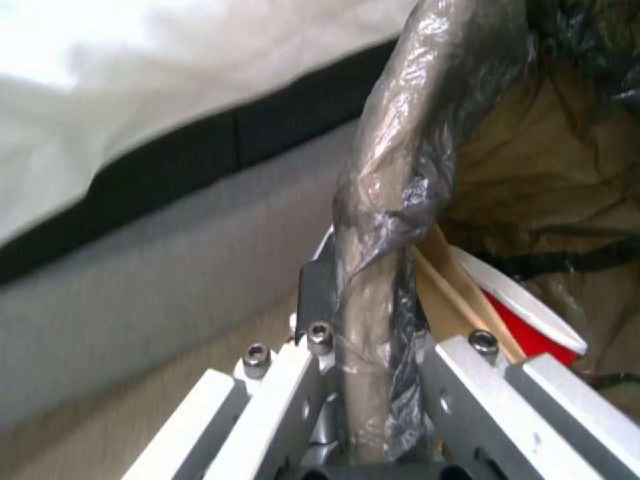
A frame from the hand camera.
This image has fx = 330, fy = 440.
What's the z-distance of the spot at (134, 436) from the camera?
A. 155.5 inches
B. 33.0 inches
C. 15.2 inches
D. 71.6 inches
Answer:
C
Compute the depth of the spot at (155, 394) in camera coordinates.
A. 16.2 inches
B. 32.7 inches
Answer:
A
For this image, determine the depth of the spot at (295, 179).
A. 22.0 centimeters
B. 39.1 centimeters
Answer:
B
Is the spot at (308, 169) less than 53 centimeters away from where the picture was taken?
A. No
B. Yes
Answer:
B
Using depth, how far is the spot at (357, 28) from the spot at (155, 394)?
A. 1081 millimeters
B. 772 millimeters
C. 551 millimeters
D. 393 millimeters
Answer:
D
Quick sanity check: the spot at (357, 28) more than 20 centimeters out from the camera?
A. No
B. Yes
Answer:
B
